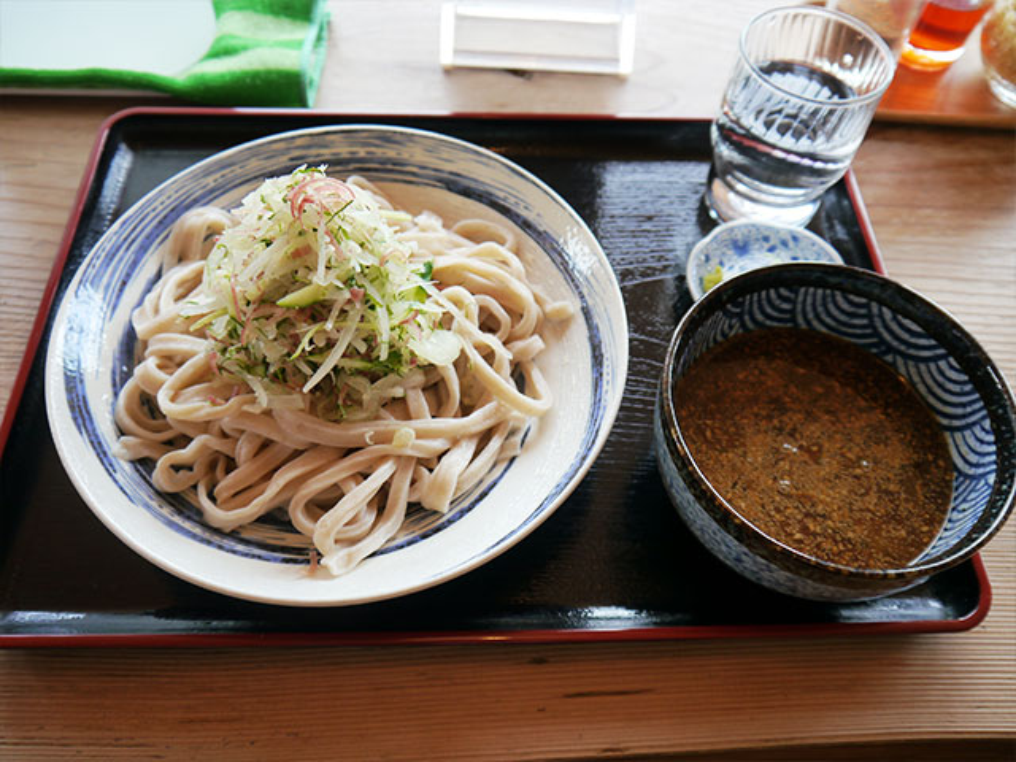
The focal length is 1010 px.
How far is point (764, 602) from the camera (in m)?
0.367
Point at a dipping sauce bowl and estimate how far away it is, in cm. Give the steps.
Position in the image: (908, 361)
Opposite edges: (661, 377), (1013, 469)
Span in pixels = sqrt((1013 - 661)**2 + (469 - 377)**2) = 364 px
True span ~ 13.2 cm
Depth = focal length * true span / span in pixels = 1010 * 13.2 / 364 = 36.6 cm
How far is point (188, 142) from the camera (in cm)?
48.5
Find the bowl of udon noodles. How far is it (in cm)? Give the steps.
Position in the image: (337, 367)
Opposite edges: (51, 419), (623, 310)
Span in pixels = sqrt((623 - 51)**2 + (419 - 310)**2) = 582 px
True span ~ 22.0 cm
Depth = focal length * true span / span in pixels = 1010 * 22.0 / 582 = 38.2 cm
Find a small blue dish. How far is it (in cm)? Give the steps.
Position in the image: (751, 251)
Opposite edges: (688, 262), (827, 243)
Span in pixels = sqrt((827 - 688)**2 + (262 - 243)**2) = 140 px
True span ~ 6.4 cm
Depth = focal length * true span / span in pixels = 1010 * 6.4 / 140 = 46.2 cm
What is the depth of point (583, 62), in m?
0.552
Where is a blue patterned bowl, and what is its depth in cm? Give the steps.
Position in the image: (270, 538)
Opposite edges: (51, 429), (623, 310)
Span in pixels = sqrt((623 - 51)**2 + (429 - 310)**2) = 584 px
True span ~ 22.3 cm
Depth = focal length * true span / span in pixels = 1010 * 22.3 / 584 = 38.6 cm
